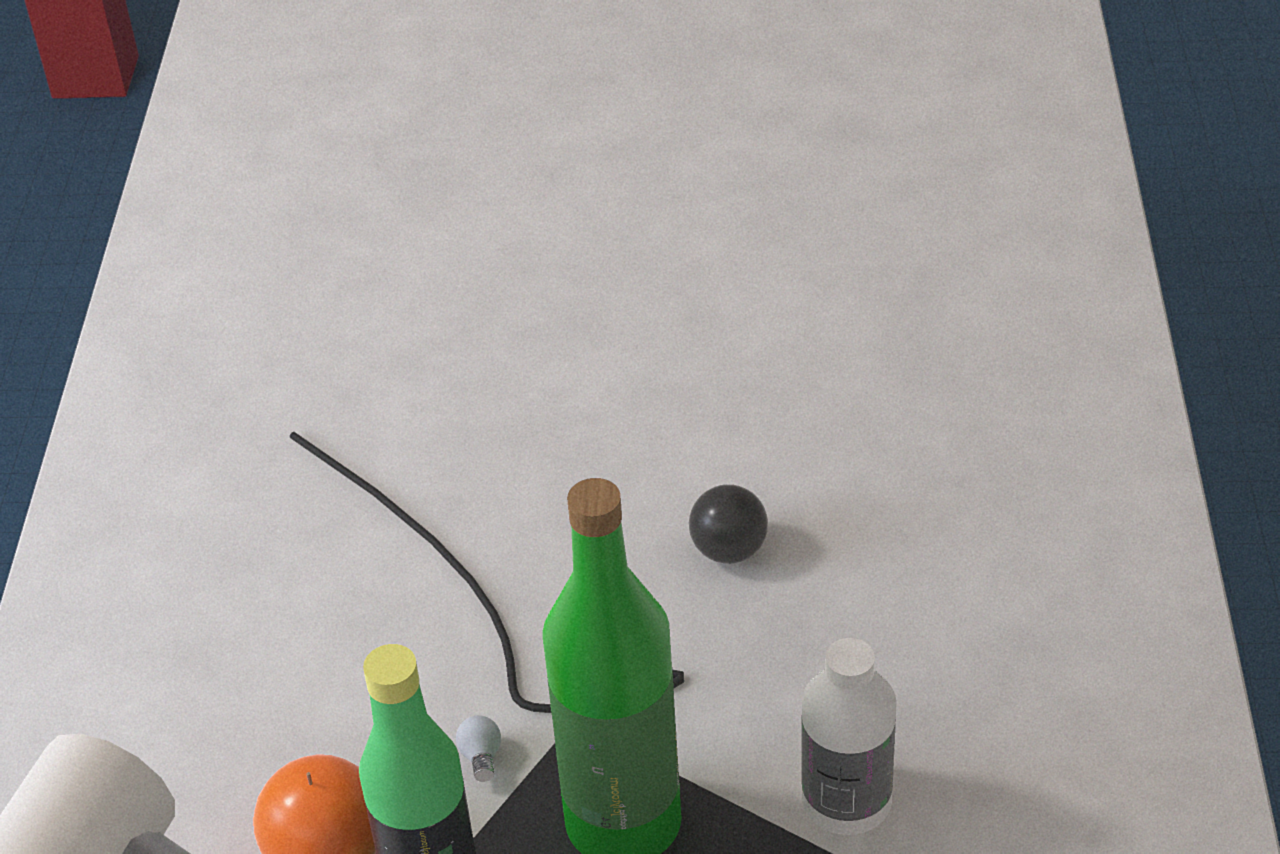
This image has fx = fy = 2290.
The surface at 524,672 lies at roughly 158 centimeters from the camera.
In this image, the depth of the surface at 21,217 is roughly 316 centimeters.
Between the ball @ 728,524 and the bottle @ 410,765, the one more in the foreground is the bottle.
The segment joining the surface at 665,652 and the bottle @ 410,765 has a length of 16 centimeters.
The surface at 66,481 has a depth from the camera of 174 centimeters.
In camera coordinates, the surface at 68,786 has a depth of 85 centimeters.
